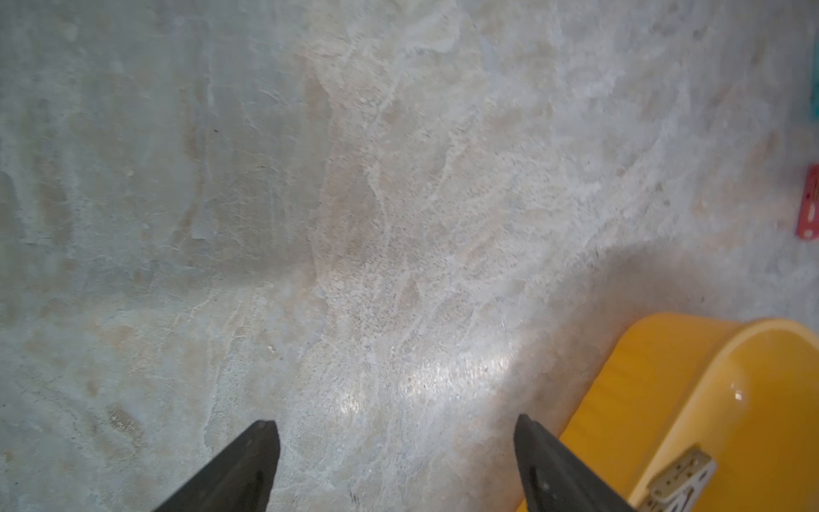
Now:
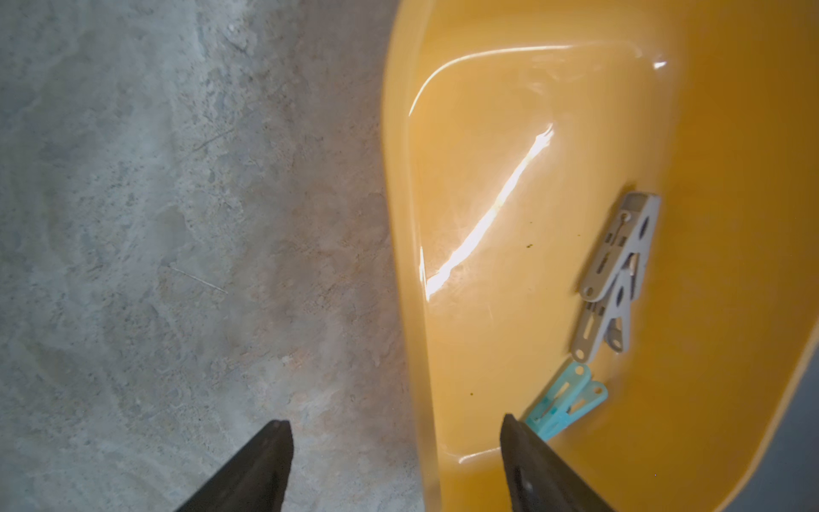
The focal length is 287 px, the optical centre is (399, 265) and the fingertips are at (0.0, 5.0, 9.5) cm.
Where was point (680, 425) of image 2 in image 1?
out of view
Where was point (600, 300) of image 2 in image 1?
[663, 503]
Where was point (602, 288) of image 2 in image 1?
[668, 496]
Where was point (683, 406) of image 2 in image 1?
out of view
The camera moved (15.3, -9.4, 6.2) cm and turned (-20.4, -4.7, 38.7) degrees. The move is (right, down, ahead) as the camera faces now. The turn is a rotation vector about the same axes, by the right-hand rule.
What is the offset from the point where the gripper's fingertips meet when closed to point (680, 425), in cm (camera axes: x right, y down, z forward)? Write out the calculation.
Match in image 1: out of view, so can't triangulate
Depth ~ 14.8 cm
Right of the camera ~ 14.6 cm
Down from the camera ~ 7.7 cm
From the fingertips = (right, down, depth) - fingertips = (14.6, 7.7, 14.8) - (0.0, 5.0, 9.5) = (14.6, 2.7, 5.3) cm
Is that point where the fingertips would close? no
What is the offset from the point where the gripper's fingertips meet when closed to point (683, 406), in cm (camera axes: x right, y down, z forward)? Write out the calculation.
Match in image 1: out of view, so can't triangulate
Depth ~ 14.9 cm
Right of the camera ~ 14.8 cm
Down from the camera ~ 6.8 cm
From the fingertips = (right, down, depth) - fingertips = (14.8, 6.8, 14.9) - (0.0, 5.0, 9.5) = (14.8, 1.8, 5.4) cm
Is that point where the fingertips would close? no
